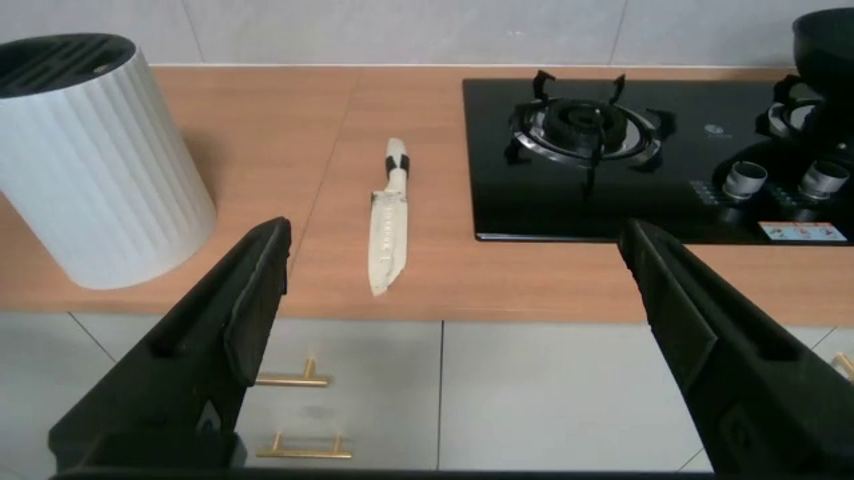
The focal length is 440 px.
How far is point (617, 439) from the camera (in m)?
0.664
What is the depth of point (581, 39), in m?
0.809
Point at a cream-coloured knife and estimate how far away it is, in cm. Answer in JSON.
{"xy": [387, 230], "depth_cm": 47.1}
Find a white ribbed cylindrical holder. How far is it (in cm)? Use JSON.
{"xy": [100, 154], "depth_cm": 35.6}
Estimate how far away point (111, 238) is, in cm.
38.9
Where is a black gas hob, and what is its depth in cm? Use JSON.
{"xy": [641, 154], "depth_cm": 59.3}
